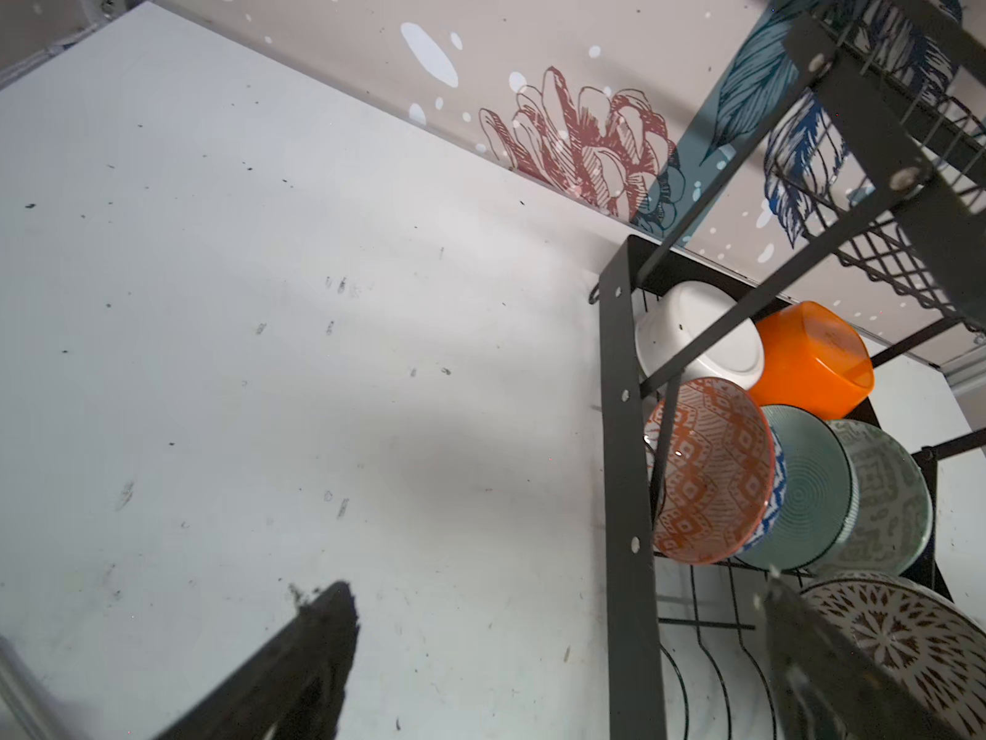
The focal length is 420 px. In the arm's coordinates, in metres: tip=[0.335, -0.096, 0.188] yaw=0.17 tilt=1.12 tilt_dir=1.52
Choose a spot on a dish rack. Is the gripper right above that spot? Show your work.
Dish rack: pixel (961, 229)
Where the gripper would land: (415, 642)
Gap right in the picture ≈ 0.119 m
Gap up in the picture ≈ 0.100 m
Picture right, in the arm's axes = (cos(yaw), sin(yaw)) = (cos(0.17), sin(0.17)) = (0.986, 0.169)
Picture up, in the arm's axes = (-sin(yaw), cos(yaw)) = (-0.169, 0.986)
Move = gap right × picture right + gap up × picture up = 0.119 × (0.986, 0.169) + 0.100 × (-0.169, 0.986) = (0.100, 0.119) m
Target = tip + move = (0.335, -0.096) + (0.100, 0.119) = (0.435, 0.023) m
Length of the move = √(0.100² + 0.119²) = 0.155 m
Lined up (within 0.02 m)? 0.155 ≥ 0.02, so no
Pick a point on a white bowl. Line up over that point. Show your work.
White bowl: pixel (694, 304)
Where the gripper would land: (415, 642)
Gap right in the picture ≈ 0.176 m
Gap up in the picture ≈ 0.225 m
Picture right, in the arm's axes = (cos(yaw), sin(yaw)) = (cos(0.17), sin(0.17)) = (0.986, 0.169)
Picture up, in the arm's axes = (-sin(yaw), cos(yaw)) = (-0.169, 0.986)
Move = gap right × picture right + gap up × picture up = 0.176 × (0.986, 0.169) + 0.225 × (-0.169, 0.986) = (0.136, 0.252) m
Target = tip + move = (0.335, -0.096) + (0.136, 0.252) = (0.471, 0.156) m
Length of the move = √(0.136² + 0.252²) = 0.286 m
Lined up to begin with (within 0.02 m)? 0.286 ≥ 0.02, so no
